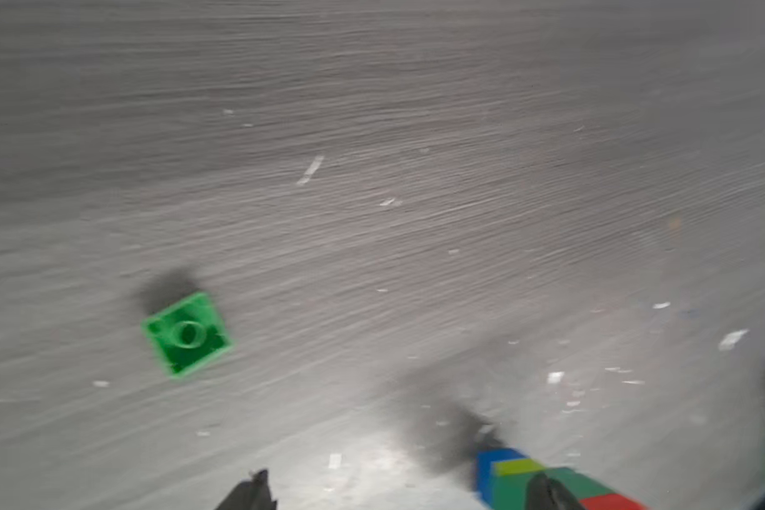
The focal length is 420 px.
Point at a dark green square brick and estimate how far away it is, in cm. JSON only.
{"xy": [186, 331], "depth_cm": 22.2}
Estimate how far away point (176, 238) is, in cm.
23.7
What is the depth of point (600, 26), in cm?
37.1
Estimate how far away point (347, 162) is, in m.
0.278
